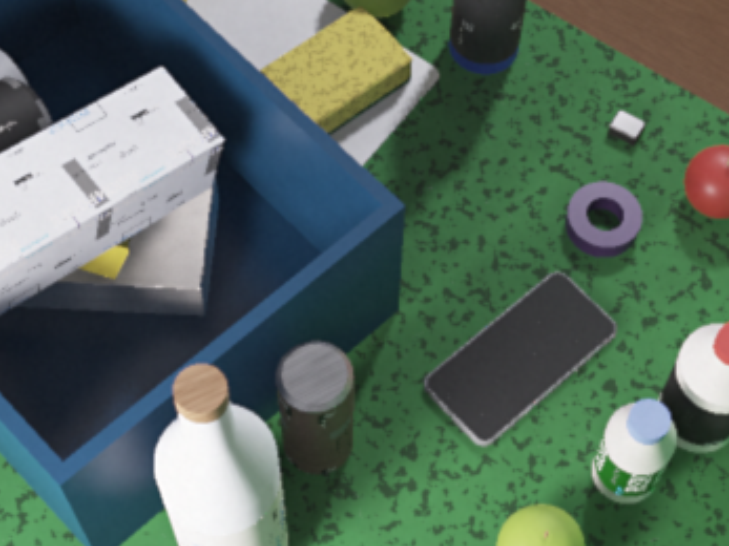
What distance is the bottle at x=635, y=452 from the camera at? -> 1.069 meters
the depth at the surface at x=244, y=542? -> 1.002 meters
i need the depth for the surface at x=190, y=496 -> 0.937 meters
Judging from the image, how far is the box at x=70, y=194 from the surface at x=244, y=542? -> 0.269 meters
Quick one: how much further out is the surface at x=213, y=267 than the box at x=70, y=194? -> 0.169 meters
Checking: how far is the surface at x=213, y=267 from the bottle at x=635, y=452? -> 0.378 meters
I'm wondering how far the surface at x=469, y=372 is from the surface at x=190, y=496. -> 0.316 meters
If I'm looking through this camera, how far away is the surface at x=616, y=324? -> 1.212 meters
